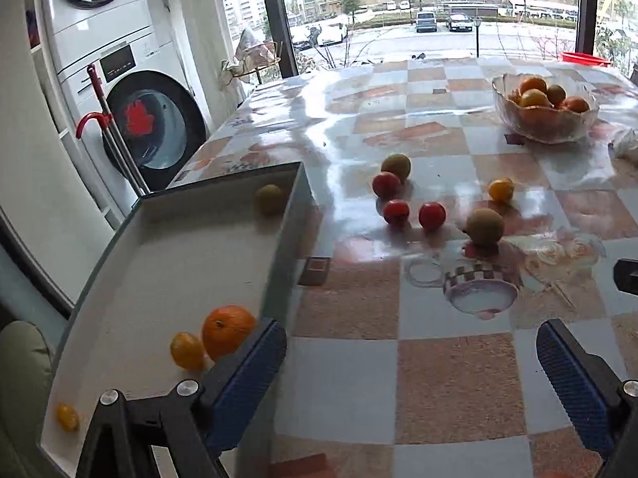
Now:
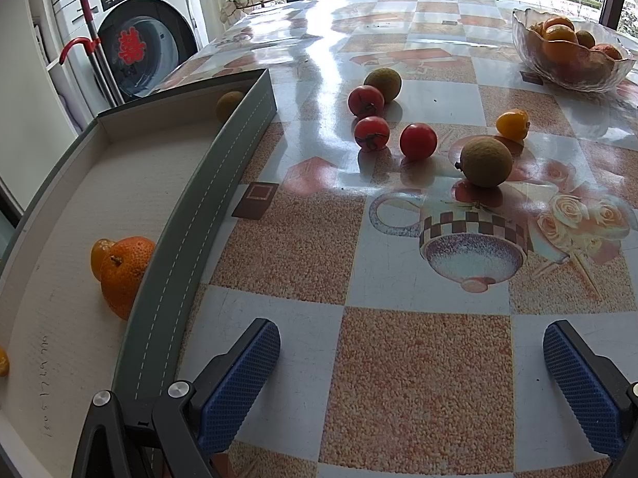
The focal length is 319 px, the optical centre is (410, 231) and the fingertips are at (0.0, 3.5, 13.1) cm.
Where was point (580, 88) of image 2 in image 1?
[555, 141]
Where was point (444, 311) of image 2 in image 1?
[466, 334]
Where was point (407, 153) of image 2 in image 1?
[425, 225]
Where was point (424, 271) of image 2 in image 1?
[449, 310]
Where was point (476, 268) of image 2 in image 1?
[485, 303]
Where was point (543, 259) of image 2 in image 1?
[531, 290]
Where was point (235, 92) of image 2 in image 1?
[276, 183]
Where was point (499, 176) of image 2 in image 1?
[495, 236]
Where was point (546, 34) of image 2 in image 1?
[522, 101]
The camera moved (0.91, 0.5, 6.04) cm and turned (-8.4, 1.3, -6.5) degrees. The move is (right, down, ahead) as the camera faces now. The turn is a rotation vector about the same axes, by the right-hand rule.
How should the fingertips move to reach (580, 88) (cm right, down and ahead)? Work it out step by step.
Match in image 1: (555, 141)
Lens distortion: too large to triangulate
Estimated depth: about 23.2 cm
Right of the camera: about 15.0 cm
Down from the camera: about -12.7 cm
Offset = (right, down, depth) - fingertips = (15.0, -12.7, 23.2) - (0.0, 3.5, 13.1) = (15.0, -16.2, 10.1) cm
If I closed now, would that point be between the fingertips? no
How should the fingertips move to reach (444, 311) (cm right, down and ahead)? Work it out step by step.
Match in image 1: (466, 334)
Lens distortion: too large to triangulate
Estimated depth: about 12.1 cm
Right of the camera = (x - centre x) * depth / focal length = (444 - 410) * 12.1 / 319 = 1.3 cm
Down from the camera = (y - centre y) * depth / focal length = (311 - 231) * 12.1 / 319 = 3.0 cm
Offset = (right, down, depth) - fingertips = (1.3, 3.0, 12.1) - (0.0, 3.5, 13.1) = (1.3, -0.5, -1.0) cm
If I closed now, would that point be between the fingertips? yes
